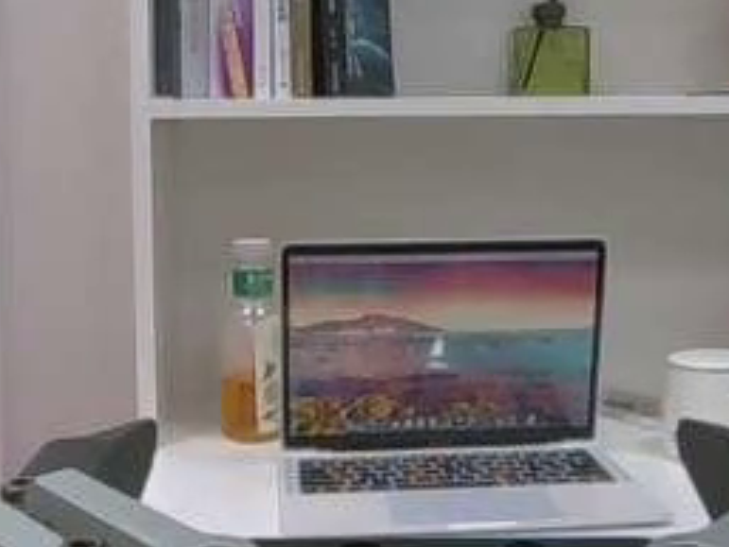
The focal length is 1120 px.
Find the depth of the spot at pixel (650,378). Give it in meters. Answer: 1.35 m
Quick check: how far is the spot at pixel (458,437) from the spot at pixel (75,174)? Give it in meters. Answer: 0.55 m
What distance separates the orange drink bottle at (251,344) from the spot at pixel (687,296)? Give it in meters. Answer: 0.56 m
